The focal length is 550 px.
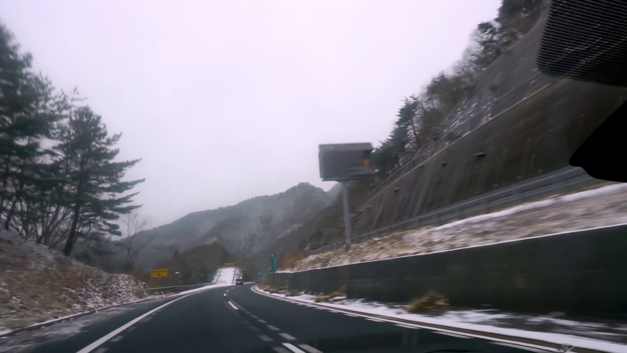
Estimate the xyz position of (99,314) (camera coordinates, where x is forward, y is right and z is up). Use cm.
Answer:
(2431, -940, -605)

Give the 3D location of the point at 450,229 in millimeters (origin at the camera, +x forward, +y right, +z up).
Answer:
(26172, 6462, -2509)

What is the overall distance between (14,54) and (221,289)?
43379 millimetres

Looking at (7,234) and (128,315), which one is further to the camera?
(7,234)

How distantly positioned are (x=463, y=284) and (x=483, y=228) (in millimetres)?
8292

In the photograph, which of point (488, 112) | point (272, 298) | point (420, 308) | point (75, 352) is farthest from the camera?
point (488, 112)

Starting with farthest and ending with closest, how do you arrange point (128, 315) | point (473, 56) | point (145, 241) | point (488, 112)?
1. point (473, 56)
2. point (145, 241)
3. point (488, 112)
4. point (128, 315)

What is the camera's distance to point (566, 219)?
15469 millimetres

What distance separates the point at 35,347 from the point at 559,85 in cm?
2983

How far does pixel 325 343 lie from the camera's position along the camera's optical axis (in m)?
10.4

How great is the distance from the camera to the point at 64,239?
4291 centimetres

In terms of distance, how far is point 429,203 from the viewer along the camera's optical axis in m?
45.0

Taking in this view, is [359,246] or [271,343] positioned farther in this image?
[359,246]

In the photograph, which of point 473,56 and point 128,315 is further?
point 473,56

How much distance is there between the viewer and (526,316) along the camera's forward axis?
11.1 metres

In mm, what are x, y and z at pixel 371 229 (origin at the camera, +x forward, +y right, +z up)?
(61281, 6361, -5874)

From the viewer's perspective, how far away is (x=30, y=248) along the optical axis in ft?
112

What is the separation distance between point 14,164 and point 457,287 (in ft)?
87.7

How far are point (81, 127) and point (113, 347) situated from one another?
31.6 m

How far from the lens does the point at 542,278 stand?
10672 millimetres

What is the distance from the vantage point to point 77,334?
47.9 ft

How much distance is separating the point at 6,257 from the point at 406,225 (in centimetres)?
2402

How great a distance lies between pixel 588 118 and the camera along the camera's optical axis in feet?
86.9
